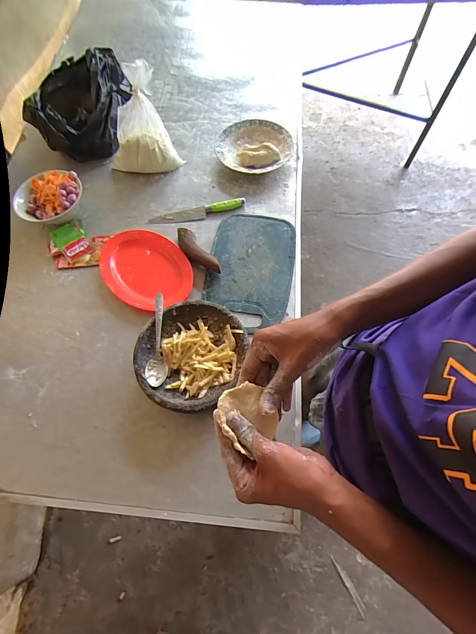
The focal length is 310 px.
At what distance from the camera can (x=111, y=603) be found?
1015mm

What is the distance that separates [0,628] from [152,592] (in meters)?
0.462

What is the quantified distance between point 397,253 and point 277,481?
1522 mm

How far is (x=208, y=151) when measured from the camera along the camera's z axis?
82.0 centimetres

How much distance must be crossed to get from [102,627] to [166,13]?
76.98 inches

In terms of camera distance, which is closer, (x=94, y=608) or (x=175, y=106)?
(x=175, y=106)

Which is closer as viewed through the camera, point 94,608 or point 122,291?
point 122,291

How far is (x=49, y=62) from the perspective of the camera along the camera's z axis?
2.954ft

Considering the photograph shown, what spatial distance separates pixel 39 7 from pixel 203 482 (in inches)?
49.20

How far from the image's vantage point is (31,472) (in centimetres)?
51.5

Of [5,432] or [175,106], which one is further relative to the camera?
[175,106]

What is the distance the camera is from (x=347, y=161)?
179.6 cm

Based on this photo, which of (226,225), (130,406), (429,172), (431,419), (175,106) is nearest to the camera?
(431,419)

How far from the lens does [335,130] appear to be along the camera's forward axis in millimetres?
1866

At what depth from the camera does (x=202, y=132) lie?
847mm

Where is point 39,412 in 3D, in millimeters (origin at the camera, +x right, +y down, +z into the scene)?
(-361, 174, 554)

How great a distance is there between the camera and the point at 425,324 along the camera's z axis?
31.3 cm

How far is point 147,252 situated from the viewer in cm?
67.7

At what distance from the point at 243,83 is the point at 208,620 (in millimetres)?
1683

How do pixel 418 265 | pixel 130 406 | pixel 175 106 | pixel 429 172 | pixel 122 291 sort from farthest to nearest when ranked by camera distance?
pixel 429 172, pixel 175 106, pixel 122 291, pixel 130 406, pixel 418 265

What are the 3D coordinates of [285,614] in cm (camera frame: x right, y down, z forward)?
(15.8, 98.7, 101.2)

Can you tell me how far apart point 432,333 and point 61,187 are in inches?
29.72

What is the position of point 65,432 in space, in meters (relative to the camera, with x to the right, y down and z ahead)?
(-0.304, 0.205, 0.539)
